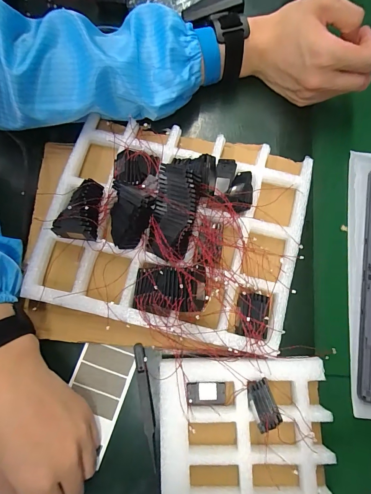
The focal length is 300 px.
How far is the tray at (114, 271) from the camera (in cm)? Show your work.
Opposite edges: (32, 218), (295, 262)
Real span ≈ 26.9 cm
Apparent span = √((295 − 32)² + (262 − 218)²) = 267 px
Distance = focal length × real span ÷ apparent span = 300 × 26.9 ÷ 267 = 30.2 cm
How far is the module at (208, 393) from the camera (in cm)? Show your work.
Opposite edges: (186, 393), (225, 393)
Real span ≈ 3.8 cm
Apparent span = 225 − 186 = 39 px
Distance = focal length × real span ÷ apparent span = 300 × 3.8 ÷ 39 = 29.2 cm
